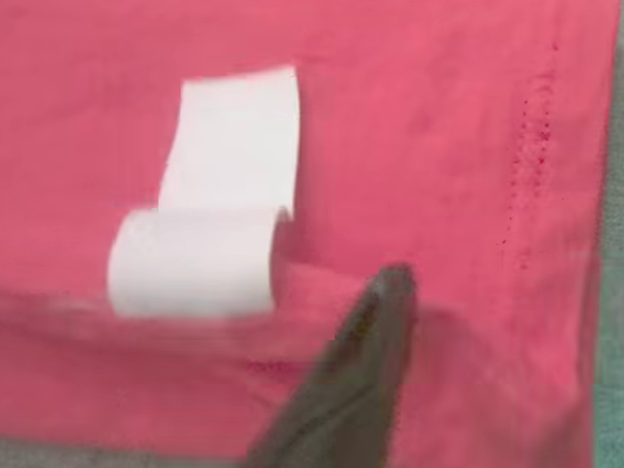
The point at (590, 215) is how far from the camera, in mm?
about 129 millimeters
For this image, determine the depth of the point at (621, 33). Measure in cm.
about 16.1 centimeters
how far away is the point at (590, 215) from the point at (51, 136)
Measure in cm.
about 11.5 centimeters
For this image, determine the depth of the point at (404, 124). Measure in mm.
about 148 millimeters
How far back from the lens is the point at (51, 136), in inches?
about 6.5 inches
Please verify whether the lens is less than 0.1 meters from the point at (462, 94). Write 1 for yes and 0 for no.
0
